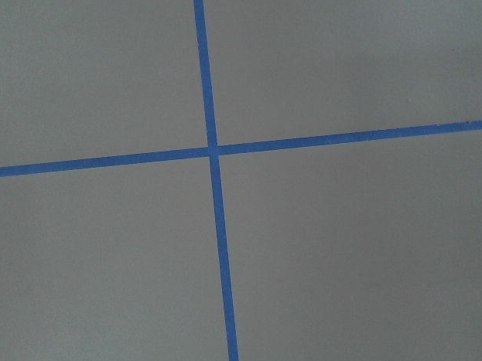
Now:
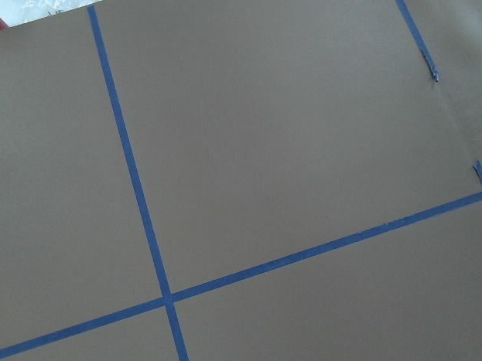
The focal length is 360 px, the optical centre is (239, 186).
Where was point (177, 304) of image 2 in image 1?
[222, 157]
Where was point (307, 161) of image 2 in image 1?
[401, 32]
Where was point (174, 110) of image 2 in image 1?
out of view
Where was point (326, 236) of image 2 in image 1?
[401, 120]
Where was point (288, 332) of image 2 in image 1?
[335, 211]
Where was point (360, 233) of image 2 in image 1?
[438, 126]
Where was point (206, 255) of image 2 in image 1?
[263, 113]
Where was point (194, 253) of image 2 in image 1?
[251, 107]
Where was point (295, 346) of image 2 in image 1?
[338, 226]
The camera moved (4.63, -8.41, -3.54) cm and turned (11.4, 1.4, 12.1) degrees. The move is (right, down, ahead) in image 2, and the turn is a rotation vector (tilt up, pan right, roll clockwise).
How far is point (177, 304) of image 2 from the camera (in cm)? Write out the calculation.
Same point in image 1: (222, 157)
Lens distortion: small
With the camera's turn undone = (222, 157) rotated by (-11.4, -1.4, -12.1) degrees = (215, 234)
Shift in y = 234 - 304 = -70 px
Pixels from centre = 234 - 186 = 48 px
Depth = (focal length * move down - pixels from centre * move ahead) / shift = (360 * (-8.41) - 48 * (-3.54)) / (-70) = (-3027.6 - (-169.92)) / (-70) = -2857.68 / (-70) = 40.8 cm
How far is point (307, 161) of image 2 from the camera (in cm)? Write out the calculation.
Same point in image 1: (401, 32)
Lens distortion: small
With the camera's turn undone = (401, 32) rotated by (-11.4, -1.4, -12.1) degrees = (354, 85)
Shift in y = 85 - 161 = -76 px
Pixels from centre = 85 - 186 = -101 px
Depth = (focal length * move down - pixels from centre * move ahead) / shift = (360 * (-8.41) - (-101) * (-3.54)) / (-76) = (-3027.6 - 357.54) / (-76) = -3385.14 / (-76) = 44.5 cm
